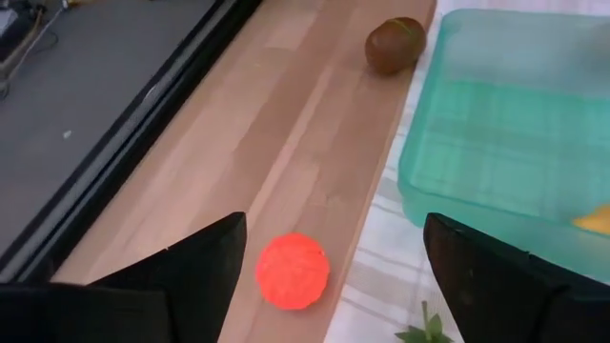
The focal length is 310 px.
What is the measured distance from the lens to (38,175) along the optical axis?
1595mm

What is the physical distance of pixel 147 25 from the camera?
227.6cm

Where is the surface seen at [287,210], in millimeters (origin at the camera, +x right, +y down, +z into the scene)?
(-17, 30, 266)

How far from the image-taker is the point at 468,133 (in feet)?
0.90

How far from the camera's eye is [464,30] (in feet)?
0.89

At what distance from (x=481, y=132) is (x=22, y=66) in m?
3.06

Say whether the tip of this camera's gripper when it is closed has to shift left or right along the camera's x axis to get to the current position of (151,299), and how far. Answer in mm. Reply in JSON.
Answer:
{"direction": "left", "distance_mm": 38}

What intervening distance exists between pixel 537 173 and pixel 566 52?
110 mm

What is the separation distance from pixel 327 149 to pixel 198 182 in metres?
0.13

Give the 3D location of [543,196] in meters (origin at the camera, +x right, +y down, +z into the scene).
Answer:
(0.180, 0.017, 0.233)

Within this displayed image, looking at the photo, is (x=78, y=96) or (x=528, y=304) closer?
(x=528, y=304)

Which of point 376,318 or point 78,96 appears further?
point 78,96

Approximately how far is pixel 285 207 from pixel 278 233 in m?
0.03

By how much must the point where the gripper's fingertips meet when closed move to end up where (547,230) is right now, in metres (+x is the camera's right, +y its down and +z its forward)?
(0.119, 0.011, 0.055)

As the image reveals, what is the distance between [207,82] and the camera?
37.9 centimetres

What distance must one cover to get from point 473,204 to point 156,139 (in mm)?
313

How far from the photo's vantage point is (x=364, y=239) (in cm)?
24.0

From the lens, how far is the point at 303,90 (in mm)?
344

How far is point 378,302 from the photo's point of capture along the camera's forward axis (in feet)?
0.70

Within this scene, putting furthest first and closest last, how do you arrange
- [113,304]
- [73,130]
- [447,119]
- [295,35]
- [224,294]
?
1. [73,130]
2. [295,35]
3. [447,119]
4. [224,294]
5. [113,304]

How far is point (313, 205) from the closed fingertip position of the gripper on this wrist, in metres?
0.15

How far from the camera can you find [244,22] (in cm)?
43.6

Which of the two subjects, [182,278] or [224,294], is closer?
[182,278]

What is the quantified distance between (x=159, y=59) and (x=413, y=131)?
2.16 metres

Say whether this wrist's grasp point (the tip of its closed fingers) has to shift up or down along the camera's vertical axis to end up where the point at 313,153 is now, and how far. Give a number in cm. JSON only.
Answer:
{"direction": "up", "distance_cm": 3.9}

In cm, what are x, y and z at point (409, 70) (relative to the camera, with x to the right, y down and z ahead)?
(11.0, -11.3, 33.3)

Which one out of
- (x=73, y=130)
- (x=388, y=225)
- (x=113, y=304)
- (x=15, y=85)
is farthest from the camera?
(x=15, y=85)
